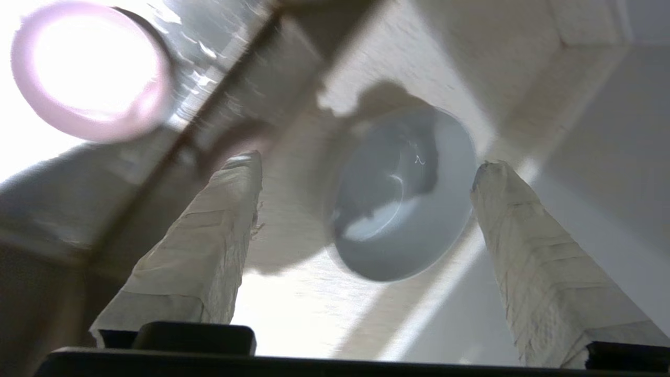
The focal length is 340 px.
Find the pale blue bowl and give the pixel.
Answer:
[403, 193]

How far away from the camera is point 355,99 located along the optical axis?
0.244 metres

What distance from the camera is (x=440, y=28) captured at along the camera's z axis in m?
0.249

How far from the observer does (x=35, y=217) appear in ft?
1.138

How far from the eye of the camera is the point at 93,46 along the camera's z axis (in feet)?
1.078

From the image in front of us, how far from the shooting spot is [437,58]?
256 mm

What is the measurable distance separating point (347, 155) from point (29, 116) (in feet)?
1.047

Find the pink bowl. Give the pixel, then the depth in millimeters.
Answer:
(87, 70), 332 millimeters

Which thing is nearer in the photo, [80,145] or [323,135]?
[323,135]

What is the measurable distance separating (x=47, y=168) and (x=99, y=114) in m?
0.075

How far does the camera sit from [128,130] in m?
0.362

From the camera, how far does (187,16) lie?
1.164 ft

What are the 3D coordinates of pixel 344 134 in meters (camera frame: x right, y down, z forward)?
(0.005, -0.041, 0.249)

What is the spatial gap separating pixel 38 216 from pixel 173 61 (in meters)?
0.215

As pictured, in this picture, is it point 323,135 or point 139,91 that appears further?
point 139,91

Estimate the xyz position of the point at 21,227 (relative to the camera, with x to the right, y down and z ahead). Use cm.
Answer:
(-32.6, 3.9, 34.4)

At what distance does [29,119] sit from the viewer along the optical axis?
32.5 cm

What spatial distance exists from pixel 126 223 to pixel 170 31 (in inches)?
8.52

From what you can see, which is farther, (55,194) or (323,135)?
(55,194)
